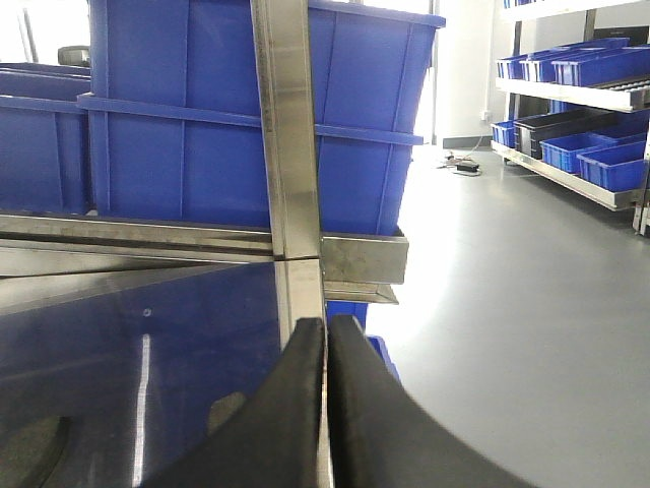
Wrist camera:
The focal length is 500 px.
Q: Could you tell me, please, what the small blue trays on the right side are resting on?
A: Shelves of a rack
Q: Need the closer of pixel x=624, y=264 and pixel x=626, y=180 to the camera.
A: Pixel x=624, y=264.
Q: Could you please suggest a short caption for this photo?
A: Blue bins on metal storage racks
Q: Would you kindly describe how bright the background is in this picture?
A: Very bright, partly washed out
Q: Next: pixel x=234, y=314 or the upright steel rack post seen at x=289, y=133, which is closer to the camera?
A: Pixel x=234, y=314.
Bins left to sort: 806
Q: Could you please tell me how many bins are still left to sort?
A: 806 bins
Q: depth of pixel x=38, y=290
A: ~618 millimetres.
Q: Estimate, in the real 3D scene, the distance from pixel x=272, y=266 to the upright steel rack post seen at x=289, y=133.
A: ~170 millimetres.
